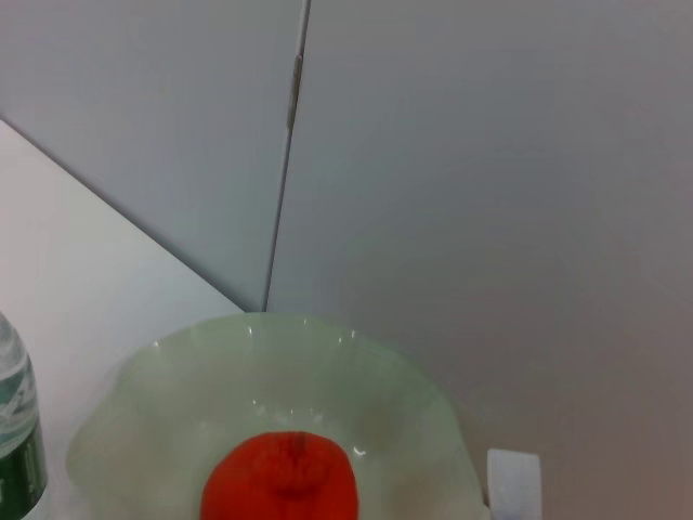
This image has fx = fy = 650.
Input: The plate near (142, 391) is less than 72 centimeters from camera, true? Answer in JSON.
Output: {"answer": true}
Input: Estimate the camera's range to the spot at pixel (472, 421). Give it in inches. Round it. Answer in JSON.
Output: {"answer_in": 17}
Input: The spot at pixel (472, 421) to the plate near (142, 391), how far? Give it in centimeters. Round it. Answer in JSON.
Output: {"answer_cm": 20}
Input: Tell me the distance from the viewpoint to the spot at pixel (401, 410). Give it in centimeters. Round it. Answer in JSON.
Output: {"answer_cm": 42}
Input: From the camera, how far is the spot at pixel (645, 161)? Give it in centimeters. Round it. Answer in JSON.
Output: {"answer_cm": 29}
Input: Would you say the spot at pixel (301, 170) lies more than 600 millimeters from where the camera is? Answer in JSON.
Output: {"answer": false}
